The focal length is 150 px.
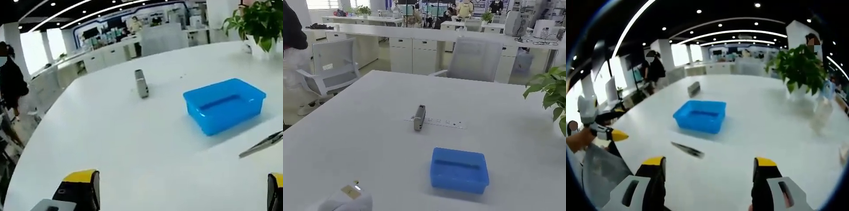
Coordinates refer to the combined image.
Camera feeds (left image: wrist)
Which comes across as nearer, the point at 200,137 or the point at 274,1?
the point at 200,137

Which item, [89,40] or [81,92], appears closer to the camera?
[81,92]

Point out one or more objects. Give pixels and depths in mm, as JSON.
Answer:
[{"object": "slim metal tweezers", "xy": [262, 143], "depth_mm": 210}, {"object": "blue rectangular plastic container", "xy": [224, 103], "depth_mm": 352}]

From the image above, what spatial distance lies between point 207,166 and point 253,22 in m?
0.650

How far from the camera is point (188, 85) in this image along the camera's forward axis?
1.647 ft

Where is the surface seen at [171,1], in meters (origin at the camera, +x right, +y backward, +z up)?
(0.824, -4.575, 3.814)

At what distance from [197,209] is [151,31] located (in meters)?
1.701

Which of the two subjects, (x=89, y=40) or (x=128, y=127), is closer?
(x=128, y=127)

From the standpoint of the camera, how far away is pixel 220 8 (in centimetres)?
255.5

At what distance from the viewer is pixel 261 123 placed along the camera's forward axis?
25.3 cm

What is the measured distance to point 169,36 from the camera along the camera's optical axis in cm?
159.6

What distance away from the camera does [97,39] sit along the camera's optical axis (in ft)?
15.910

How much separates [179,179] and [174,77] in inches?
17.39

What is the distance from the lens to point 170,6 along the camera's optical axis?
4.644 metres

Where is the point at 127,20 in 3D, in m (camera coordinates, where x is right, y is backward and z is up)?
(-0.671, -4.919, 3.005)

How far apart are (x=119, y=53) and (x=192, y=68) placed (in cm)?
215.0

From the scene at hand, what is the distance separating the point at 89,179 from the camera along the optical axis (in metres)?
0.093

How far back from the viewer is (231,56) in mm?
672
